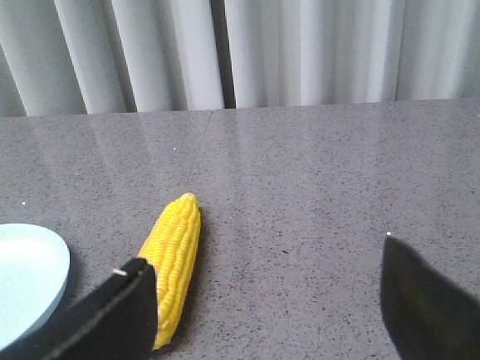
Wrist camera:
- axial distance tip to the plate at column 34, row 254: 25.5 centimetres
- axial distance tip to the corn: 20.1 centimetres
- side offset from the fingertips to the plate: Left by 23.2 centimetres
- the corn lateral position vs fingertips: Left by 8.4 centimetres
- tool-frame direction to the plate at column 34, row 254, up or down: Down
